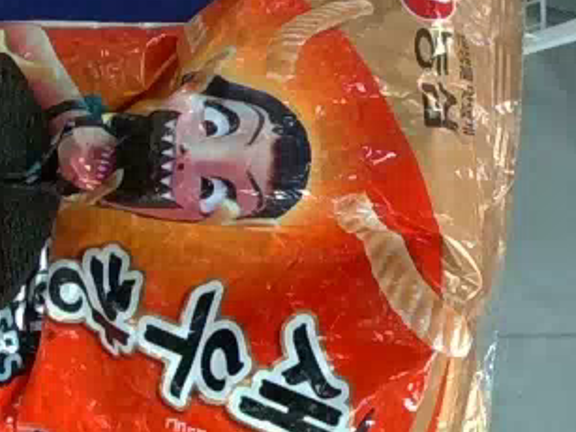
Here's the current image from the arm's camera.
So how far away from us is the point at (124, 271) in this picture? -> 7.1 inches
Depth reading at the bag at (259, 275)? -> 6.6 inches
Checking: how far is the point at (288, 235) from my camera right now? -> 6.5 inches
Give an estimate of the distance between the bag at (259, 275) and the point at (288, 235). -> 0.5 inches
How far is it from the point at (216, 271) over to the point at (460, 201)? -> 2.3 inches
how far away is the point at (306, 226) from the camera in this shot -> 6.4 inches
